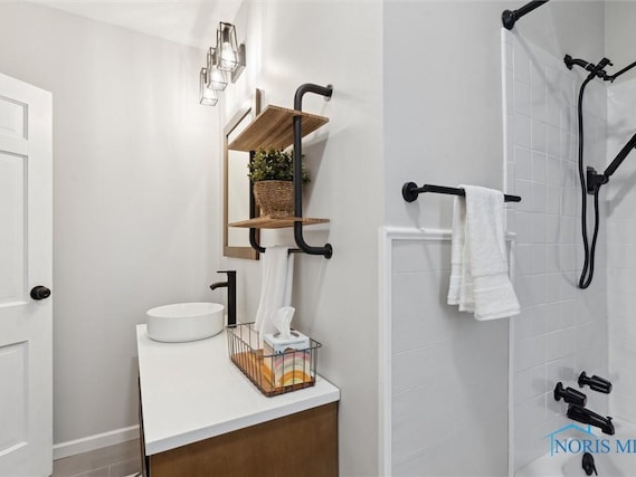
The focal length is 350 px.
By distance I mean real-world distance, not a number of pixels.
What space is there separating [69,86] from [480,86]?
2114 mm

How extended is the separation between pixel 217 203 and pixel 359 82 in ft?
5.23

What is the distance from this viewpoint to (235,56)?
183 cm

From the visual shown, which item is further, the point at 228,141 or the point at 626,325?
the point at 228,141

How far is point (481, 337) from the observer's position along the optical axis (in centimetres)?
109

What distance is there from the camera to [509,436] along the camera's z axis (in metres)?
1.17

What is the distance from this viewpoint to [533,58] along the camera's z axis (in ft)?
4.20

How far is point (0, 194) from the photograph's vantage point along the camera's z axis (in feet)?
5.06

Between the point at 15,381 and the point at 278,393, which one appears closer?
the point at 278,393

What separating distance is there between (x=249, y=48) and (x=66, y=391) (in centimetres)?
210

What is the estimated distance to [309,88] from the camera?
1.02 metres

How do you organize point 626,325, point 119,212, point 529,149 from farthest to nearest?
point 119,212, point 626,325, point 529,149

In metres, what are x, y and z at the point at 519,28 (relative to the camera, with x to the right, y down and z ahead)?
(0.70, -0.73, 1.23)

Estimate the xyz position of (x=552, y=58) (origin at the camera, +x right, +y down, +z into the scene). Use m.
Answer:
(0.91, -0.70, 1.37)

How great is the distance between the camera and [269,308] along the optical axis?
1.18 m

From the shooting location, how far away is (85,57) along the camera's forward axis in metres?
1.97

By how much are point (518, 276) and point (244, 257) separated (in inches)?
48.6

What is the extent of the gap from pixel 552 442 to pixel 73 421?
2337mm

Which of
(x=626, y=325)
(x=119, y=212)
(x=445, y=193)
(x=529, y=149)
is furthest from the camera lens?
(x=119, y=212)

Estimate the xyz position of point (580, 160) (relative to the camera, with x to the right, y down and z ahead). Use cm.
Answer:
(105, -31, 142)

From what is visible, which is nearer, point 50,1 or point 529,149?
point 529,149

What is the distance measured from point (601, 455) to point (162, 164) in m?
2.66

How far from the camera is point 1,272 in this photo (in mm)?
1539
